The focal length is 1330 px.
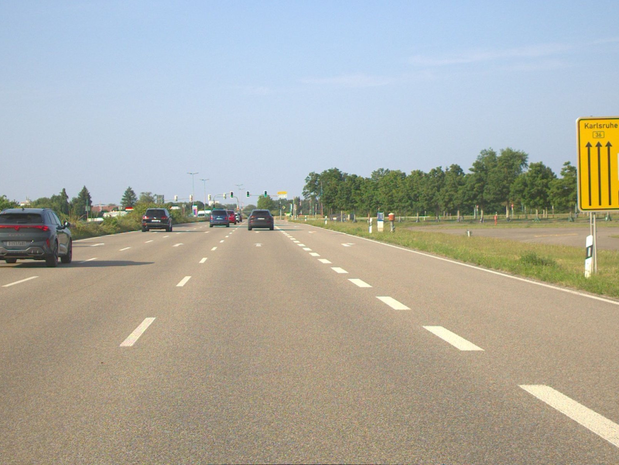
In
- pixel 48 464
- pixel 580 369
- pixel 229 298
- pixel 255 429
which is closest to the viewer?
pixel 48 464

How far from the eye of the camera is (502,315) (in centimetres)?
1969

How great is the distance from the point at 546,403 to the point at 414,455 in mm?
2512

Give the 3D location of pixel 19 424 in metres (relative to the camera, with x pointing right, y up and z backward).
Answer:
(-2.09, -1.38, -9.57)

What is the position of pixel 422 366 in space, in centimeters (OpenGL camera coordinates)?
(112, -132, -1318)

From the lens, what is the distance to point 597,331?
17281 millimetres

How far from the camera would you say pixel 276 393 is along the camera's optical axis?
1125 cm

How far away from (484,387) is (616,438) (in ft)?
8.85

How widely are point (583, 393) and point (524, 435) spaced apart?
230 centimetres

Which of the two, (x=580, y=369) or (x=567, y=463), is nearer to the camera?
(x=567, y=463)

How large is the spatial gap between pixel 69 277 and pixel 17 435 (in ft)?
68.9

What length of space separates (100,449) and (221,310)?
11655mm

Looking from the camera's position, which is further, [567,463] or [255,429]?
[255,429]

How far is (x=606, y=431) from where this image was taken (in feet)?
30.8

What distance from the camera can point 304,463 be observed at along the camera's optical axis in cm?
818

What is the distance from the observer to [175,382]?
1176cm

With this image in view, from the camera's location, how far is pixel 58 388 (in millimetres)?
11481

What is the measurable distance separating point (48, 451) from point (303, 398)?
2.93 meters

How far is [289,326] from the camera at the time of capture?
1772cm

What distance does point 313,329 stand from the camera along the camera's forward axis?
17.4 meters

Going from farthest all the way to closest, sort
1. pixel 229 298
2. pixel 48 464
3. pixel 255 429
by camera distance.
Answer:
pixel 229 298
pixel 255 429
pixel 48 464

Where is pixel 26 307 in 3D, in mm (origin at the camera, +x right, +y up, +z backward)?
(-4491, -1182, -21015)

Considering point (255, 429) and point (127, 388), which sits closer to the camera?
point (255, 429)
